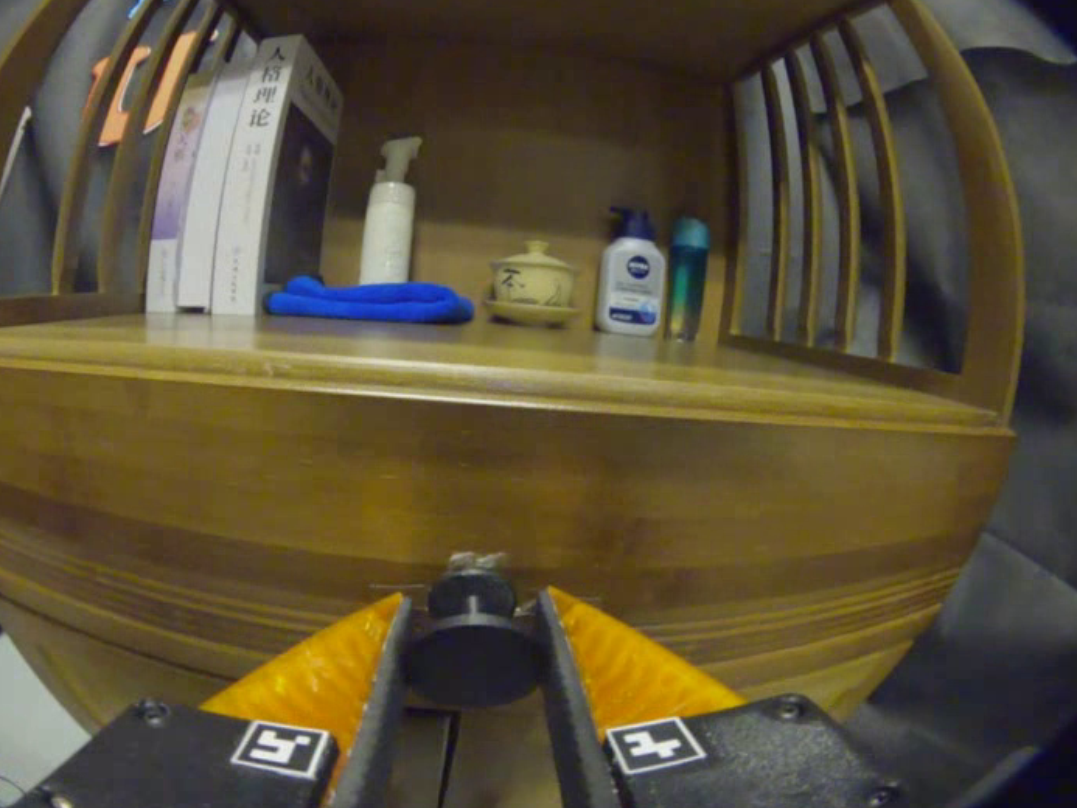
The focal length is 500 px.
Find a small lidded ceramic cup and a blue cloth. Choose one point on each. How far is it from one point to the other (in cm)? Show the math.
Small lidded ceramic cup: at (535, 282), depth ≈ 46.6 cm
Blue cloth: at (372, 302), depth ≈ 39.1 cm
Gap in the image plane ≈ 14.6 cm
Depth gap = 46.6 - 39.1 = 7.5 cm
Straight-line distance = √(gap in the image plane² + depth gap²) = √(14.6² + 7.5²) = 16.4 cm
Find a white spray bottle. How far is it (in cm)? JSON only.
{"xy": [387, 215], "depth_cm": 46.6}
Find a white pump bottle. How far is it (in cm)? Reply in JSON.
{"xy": [631, 272], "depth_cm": 48.7}
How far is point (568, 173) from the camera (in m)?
0.501
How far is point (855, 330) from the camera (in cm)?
29.8
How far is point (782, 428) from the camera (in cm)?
13.9
